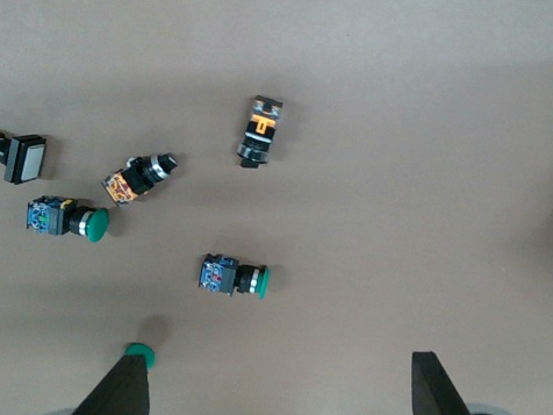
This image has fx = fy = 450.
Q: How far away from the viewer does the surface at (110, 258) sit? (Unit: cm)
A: 55.6
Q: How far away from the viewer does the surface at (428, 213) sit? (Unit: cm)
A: 51.8
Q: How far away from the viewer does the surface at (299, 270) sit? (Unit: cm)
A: 55.0
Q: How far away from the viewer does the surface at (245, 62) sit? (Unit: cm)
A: 47.4
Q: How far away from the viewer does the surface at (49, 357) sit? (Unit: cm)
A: 60.6
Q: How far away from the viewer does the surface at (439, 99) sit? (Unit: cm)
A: 47.6
